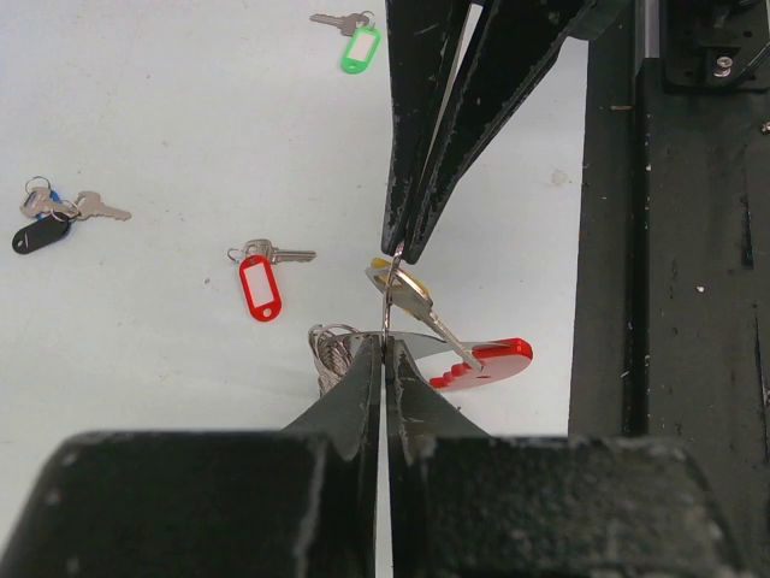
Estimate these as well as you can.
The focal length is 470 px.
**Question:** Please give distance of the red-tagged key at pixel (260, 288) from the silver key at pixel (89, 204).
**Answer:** Approximately 168 millimetres.

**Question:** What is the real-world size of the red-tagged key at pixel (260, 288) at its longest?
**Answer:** Approximately 48 millimetres.

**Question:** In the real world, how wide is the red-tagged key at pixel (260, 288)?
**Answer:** Approximately 22 millimetres.

